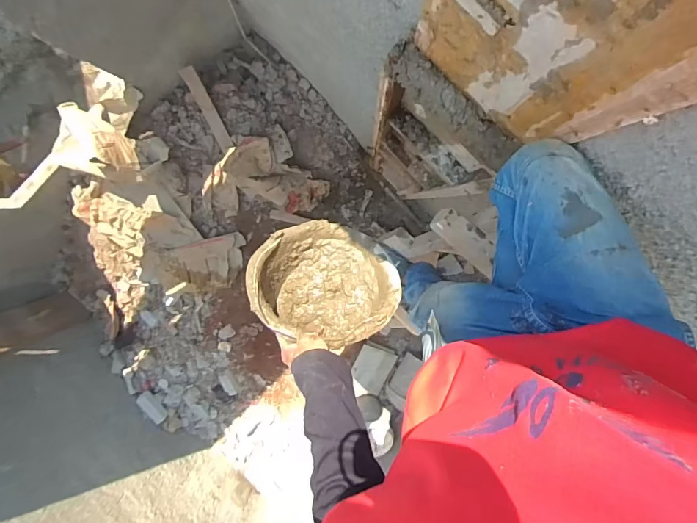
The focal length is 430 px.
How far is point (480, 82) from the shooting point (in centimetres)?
72.4

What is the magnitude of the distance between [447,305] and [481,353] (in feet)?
1.271

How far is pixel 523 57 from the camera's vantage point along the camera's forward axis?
56.6 cm

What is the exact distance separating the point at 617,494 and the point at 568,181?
18.78 inches

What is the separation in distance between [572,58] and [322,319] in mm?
563

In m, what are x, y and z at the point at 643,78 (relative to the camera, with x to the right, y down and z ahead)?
(0.295, -0.183, 0.428)

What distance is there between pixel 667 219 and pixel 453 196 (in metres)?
1.921

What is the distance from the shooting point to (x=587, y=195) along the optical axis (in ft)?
1.945

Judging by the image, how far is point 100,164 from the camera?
98.68 inches

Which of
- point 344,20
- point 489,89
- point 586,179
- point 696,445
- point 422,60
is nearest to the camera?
point 696,445

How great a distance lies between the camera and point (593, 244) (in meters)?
0.567

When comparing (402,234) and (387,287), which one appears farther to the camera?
(402,234)

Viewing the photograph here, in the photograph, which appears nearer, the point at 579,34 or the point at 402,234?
the point at 579,34

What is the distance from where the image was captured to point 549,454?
274mm

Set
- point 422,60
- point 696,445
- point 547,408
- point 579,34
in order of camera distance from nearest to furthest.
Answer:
1. point 696,445
2. point 547,408
3. point 579,34
4. point 422,60

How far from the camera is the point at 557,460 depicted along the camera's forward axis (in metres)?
0.264

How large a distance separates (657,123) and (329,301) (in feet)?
1.839

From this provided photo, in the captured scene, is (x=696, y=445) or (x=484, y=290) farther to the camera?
(x=484, y=290)

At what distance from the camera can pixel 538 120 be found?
2.232 feet

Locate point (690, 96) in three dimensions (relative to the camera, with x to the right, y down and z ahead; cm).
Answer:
(31.9, -15.4, 39.9)

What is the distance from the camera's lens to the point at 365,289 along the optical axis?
2.641 feet

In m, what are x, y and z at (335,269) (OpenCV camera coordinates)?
(-0.025, 0.015, 0.822)

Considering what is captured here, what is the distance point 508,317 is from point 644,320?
180 millimetres
